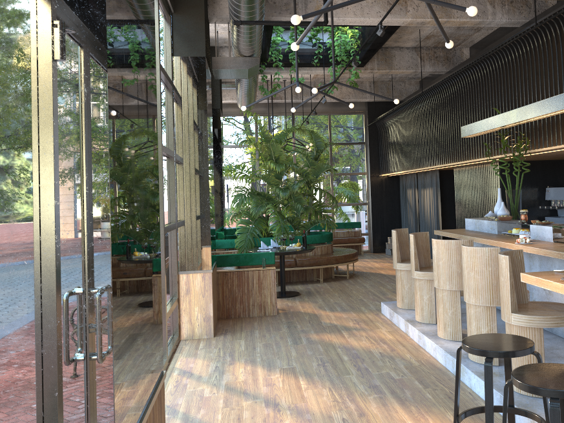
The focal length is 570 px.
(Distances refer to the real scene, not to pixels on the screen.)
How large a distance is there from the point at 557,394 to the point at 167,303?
14.8 ft

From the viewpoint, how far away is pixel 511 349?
10.3 feet

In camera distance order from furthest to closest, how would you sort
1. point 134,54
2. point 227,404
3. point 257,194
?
point 257,194
point 227,404
point 134,54

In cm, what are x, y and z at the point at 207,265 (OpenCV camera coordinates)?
(-85, 61, 682)

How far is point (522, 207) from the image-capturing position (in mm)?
8994

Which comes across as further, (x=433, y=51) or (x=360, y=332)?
(x=433, y=51)

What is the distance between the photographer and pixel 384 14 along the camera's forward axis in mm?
7606

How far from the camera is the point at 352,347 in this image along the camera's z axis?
238 inches

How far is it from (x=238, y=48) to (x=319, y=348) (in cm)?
392

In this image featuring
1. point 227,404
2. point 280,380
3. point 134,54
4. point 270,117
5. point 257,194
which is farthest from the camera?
point 270,117

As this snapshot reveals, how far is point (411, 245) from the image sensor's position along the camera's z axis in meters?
6.35

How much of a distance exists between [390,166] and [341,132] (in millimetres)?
1944

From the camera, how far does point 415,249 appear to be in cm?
630

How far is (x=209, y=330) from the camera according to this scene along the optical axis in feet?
22.4

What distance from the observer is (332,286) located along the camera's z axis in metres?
10.0

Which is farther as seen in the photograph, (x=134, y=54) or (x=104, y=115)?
(x=134, y=54)

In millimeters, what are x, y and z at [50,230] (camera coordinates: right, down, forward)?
(-704, 54, 1842)

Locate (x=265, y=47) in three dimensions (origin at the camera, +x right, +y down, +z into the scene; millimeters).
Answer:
(-281, -2687, 9311)

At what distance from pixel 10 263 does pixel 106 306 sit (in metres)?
0.31

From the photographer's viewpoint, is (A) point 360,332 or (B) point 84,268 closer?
(B) point 84,268

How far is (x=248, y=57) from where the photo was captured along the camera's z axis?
7727 mm

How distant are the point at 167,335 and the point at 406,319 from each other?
261cm

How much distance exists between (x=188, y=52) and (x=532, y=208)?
591cm
